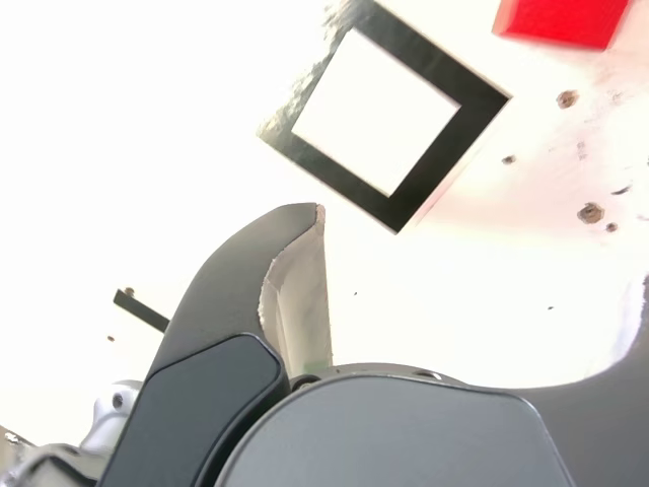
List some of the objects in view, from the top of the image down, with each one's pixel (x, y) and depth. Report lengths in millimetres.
black square frame: [480, 101], 205 mm
black strip: [135, 307], 324 mm

